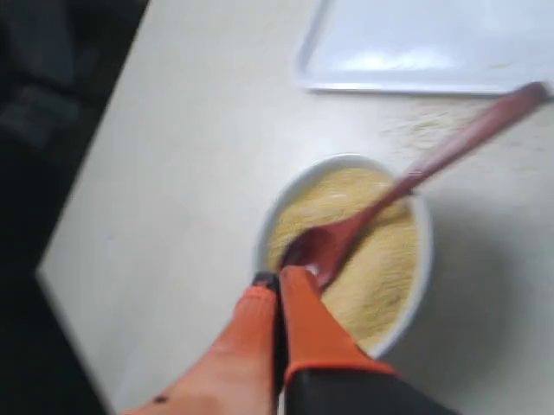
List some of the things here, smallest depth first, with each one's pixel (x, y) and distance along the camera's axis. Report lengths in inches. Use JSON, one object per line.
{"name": "white bowl", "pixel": [418, 207], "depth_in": 8.6}
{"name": "red wooden spoon", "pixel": [325, 249], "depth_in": 10.5}
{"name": "white tray", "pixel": [482, 47], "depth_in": 10.9}

